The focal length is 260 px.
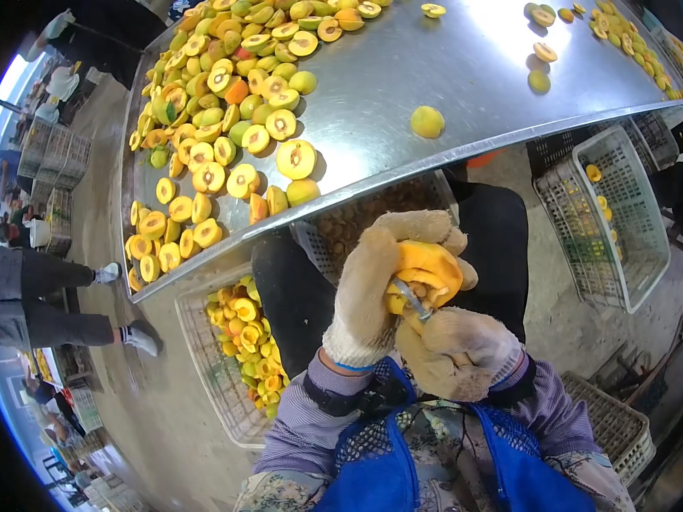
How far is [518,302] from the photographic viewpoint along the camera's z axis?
1.160 ft

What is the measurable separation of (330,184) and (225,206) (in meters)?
0.23

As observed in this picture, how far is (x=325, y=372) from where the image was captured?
0.762 ft

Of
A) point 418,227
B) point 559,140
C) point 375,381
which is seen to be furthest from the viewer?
point 559,140

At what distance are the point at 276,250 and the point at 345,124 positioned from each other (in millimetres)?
260

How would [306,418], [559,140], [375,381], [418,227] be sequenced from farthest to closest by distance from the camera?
[559,140] → [375,381] → [306,418] → [418,227]

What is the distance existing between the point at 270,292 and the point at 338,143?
0.29 meters

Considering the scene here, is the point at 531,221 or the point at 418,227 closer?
the point at 418,227

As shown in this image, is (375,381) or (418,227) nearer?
(418,227)

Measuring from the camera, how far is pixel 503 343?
0.17m

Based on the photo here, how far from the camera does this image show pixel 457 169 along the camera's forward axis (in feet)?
2.35

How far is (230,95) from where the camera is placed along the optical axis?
45.8 cm

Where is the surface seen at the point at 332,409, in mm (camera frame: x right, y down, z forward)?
(-13, 158, 238)

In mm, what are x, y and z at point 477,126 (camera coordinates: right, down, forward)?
(248, -240, 396)

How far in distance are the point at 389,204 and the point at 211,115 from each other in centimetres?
52.0

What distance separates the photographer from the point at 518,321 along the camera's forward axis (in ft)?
1.17

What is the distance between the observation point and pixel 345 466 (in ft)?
0.58

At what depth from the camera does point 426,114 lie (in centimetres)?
38.7

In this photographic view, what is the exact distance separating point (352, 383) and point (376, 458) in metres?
0.08

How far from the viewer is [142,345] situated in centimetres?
99.1

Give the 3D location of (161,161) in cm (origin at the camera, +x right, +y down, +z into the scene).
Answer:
(-49.0, -24.2, 54.8)

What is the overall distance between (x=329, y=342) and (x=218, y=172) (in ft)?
1.41
